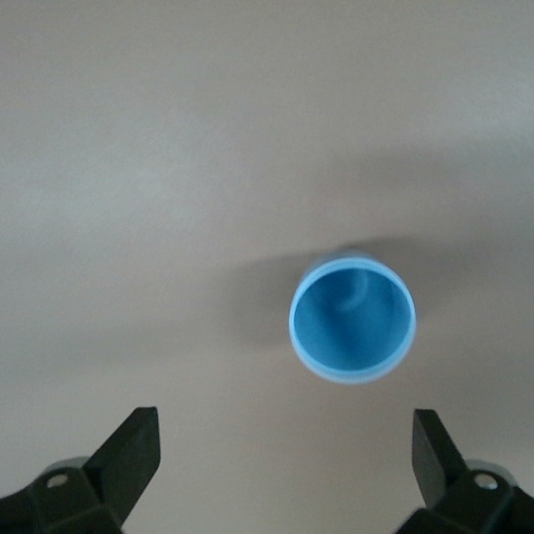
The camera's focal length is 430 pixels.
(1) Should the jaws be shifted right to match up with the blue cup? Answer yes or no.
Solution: yes
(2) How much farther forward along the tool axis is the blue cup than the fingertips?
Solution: 19.4 cm
